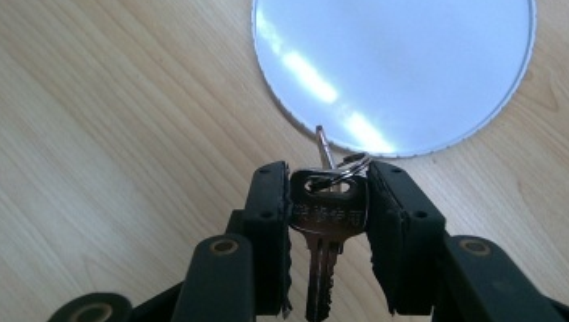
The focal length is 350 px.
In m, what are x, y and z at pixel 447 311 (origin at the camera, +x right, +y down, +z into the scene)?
(0.033, 0.030, 0.068)

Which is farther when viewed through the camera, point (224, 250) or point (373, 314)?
point (373, 314)

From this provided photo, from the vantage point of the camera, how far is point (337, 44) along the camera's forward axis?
21.4 cm

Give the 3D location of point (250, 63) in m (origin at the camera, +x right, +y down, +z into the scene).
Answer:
(-0.021, -0.062, 0.226)

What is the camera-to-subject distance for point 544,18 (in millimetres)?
217

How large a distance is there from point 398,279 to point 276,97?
0.165m

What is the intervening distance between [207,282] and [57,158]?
0.219 m

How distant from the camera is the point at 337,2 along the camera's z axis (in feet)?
0.711

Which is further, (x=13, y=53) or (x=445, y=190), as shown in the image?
(x=13, y=53)

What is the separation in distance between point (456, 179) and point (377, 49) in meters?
0.094

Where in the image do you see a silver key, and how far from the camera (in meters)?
(326, 219), 0.099 meters

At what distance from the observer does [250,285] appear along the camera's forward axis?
0.060m

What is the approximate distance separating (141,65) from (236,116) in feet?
0.233

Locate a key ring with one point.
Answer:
[353,165]

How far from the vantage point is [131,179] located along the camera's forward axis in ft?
0.746

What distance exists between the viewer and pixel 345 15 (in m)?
0.216

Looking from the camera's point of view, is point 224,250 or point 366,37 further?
point 366,37

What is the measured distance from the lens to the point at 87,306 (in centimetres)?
5.7

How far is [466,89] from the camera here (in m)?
0.207
